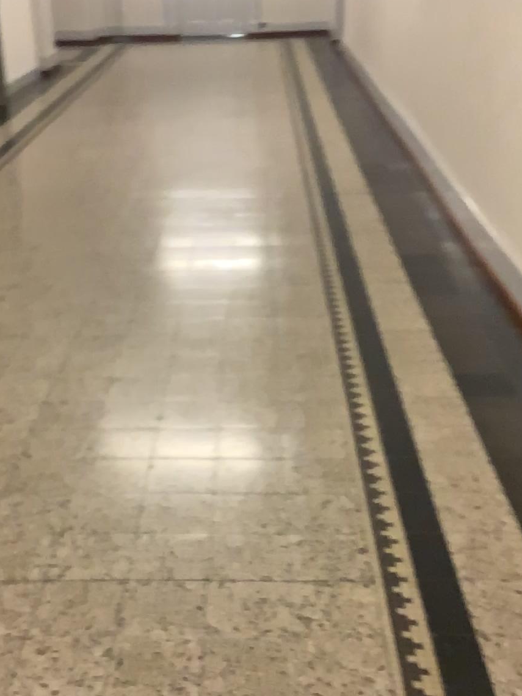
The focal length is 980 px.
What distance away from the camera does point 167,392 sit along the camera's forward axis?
332 cm

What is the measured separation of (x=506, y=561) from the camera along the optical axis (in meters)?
2.42

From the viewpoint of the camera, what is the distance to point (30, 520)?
2.58 m

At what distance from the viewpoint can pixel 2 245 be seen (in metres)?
4.88

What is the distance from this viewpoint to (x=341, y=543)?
2.50m

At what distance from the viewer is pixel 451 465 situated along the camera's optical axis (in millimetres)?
2859

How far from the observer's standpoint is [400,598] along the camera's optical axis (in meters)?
2.28

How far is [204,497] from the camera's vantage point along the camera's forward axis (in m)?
2.69

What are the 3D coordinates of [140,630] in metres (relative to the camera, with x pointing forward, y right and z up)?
(2.17, -0.27, -0.63)

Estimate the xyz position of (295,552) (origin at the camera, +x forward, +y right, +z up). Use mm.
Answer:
(2456, 87, -513)

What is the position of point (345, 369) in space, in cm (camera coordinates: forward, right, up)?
(350, 30, -8)

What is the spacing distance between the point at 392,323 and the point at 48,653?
217 centimetres

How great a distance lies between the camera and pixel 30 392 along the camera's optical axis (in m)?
3.32
